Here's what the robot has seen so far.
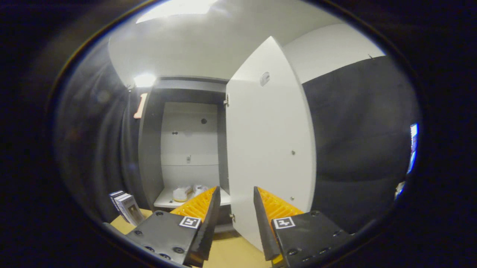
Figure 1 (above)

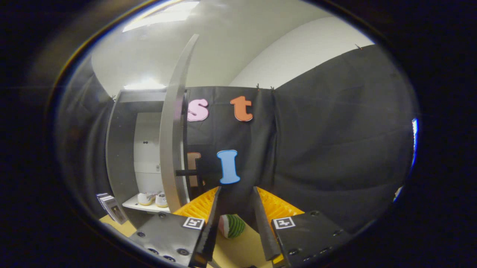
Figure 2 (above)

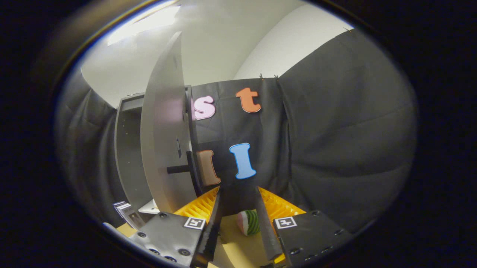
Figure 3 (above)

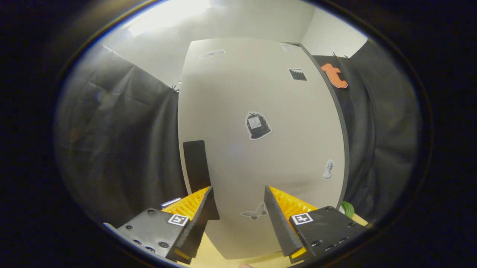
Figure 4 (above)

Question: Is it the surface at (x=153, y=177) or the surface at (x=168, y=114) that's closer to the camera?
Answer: surface at (x=153, y=177)

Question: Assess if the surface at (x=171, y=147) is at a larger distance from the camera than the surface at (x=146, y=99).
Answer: Yes.

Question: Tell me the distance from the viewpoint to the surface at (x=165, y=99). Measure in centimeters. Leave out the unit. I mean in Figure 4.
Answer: 78.0

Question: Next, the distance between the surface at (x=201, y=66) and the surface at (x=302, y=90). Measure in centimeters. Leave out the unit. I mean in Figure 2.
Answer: 172.7

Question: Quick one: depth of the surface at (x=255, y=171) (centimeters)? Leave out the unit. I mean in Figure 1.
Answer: 29.4

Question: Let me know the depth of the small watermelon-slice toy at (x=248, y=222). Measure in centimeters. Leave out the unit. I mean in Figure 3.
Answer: 52.1

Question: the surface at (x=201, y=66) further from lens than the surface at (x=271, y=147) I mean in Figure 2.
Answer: Yes.

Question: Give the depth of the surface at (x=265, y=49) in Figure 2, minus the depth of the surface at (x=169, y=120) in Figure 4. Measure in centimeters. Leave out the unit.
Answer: 45.6

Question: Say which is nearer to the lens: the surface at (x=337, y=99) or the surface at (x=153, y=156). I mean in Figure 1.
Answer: surface at (x=153, y=156)

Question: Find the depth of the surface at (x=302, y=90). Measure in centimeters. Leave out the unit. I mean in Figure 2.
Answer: 74.3

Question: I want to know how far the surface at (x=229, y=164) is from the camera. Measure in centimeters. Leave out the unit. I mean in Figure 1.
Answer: 46.1

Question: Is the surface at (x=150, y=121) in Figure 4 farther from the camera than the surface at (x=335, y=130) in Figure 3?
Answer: Yes.

